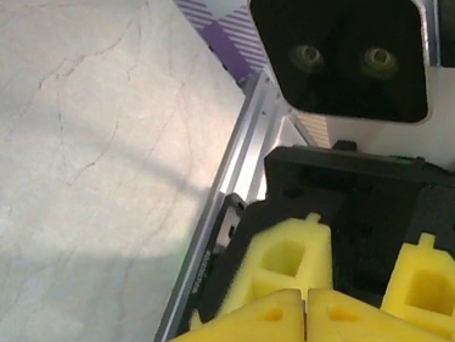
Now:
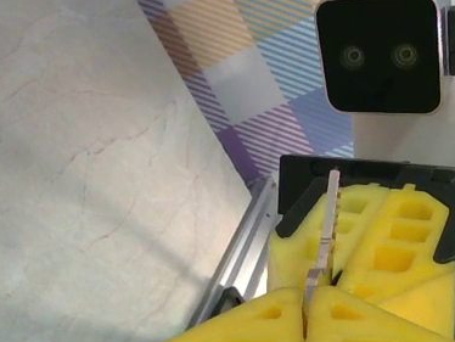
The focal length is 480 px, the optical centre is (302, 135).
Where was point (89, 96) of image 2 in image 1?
[46, 10]
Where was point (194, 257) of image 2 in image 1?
[190, 169]
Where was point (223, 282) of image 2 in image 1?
[223, 190]
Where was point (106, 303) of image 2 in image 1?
[104, 231]
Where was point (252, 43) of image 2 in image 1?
out of view
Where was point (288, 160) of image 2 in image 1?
moved
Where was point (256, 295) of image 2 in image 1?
[258, 196]
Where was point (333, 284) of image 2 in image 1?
moved
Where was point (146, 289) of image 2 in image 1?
[144, 209]
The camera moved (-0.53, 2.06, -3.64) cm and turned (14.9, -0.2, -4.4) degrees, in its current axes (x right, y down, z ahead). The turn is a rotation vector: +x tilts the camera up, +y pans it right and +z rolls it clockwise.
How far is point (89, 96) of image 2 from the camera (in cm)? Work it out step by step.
Match in image 1: (46, 10)
Lens distortion: small
With the camera's turn undone = (46, 10) rotated by (-14.9, 0.2, 4.4) degrees = (63, 119)
Parallax in x = 63 - 89 = -26 px
Pixels from centre = 63 - 302 = -239 px
Depth = (focal length * move right - pixels from centre * move ahead) / parallax = (480 * (-0.53) - (-239) * (-3.64)) / (-26) = (-254.4 - 869.96) / (-26) = -1124.36 / (-26) = 43.2 cm
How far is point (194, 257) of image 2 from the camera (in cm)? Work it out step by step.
Match in image 1: (190, 169)
Lens distortion: small
With the camera's turn undone = (190, 169) rotated by (-14.9, 0.2, 4.4) degrees = (179, 290)
Parallax in y = 290 - 257 = 33 px
Pixels from centre = 290 - 135 = 155 px
Depth = (focal length * move down - pixels from centre * move ahead) / parallax = (480 * 2.06 - 155 * (-3.64)) / 33 = (988.8 - (-564.2)) / 33 = 1553 / 33 = 47.1 cm
